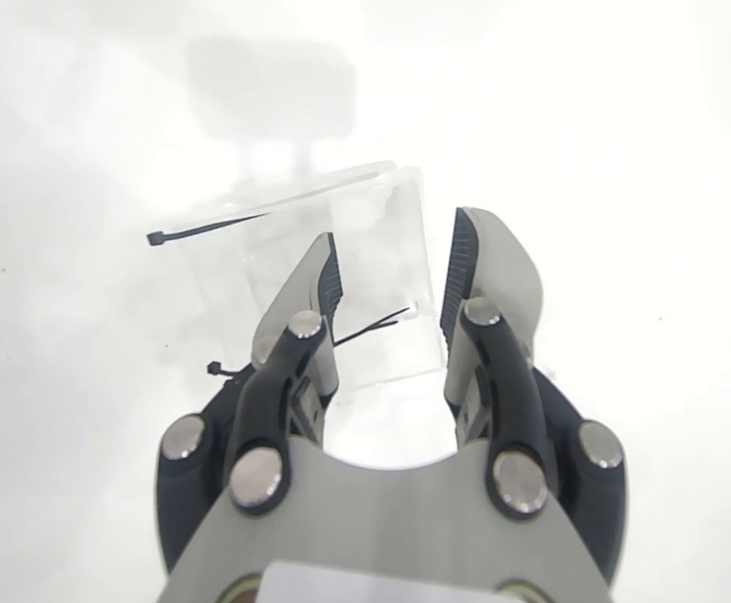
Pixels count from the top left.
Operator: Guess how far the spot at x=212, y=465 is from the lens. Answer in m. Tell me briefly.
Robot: Roughly 0.077 meters from the viewpoint.
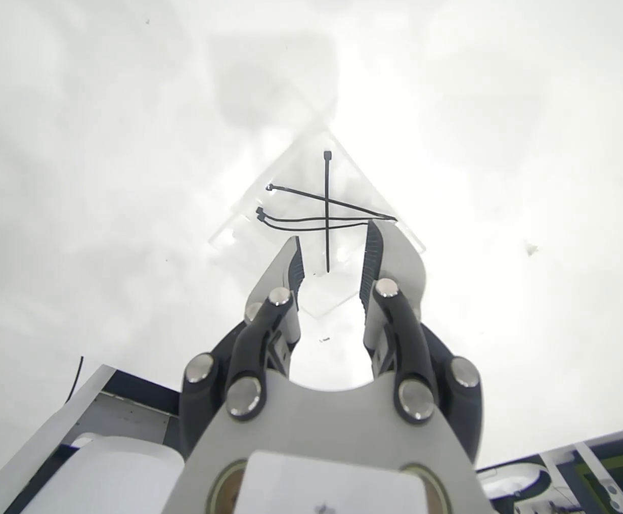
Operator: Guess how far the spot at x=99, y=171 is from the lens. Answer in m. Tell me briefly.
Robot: Roughly 0.157 meters from the viewpoint.
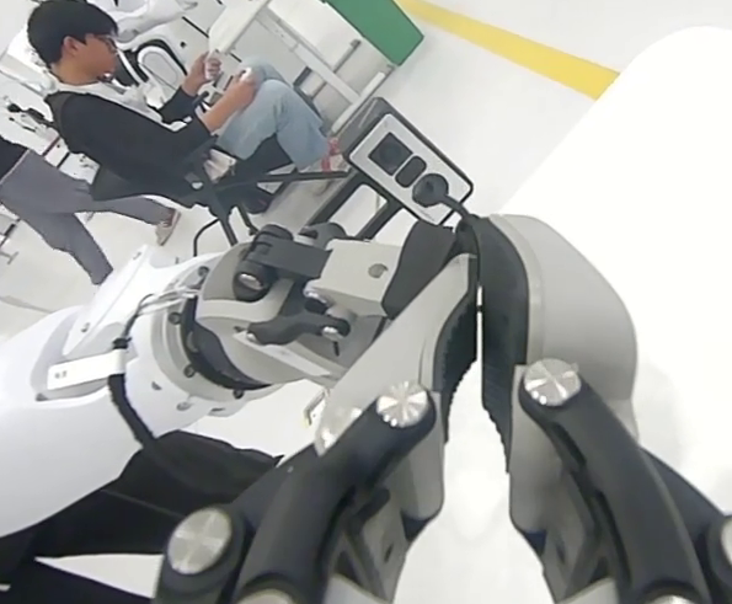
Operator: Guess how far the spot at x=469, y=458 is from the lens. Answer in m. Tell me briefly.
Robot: Roughly 0.390 meters from the viewpoint.
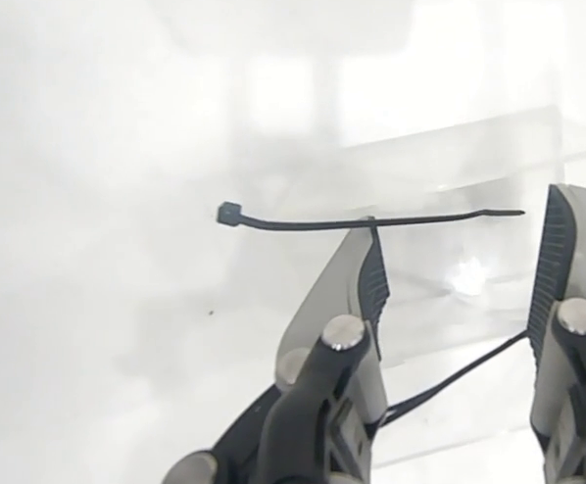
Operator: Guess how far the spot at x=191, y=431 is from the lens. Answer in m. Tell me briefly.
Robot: Roughly 0.206 meters from the viewpoint.
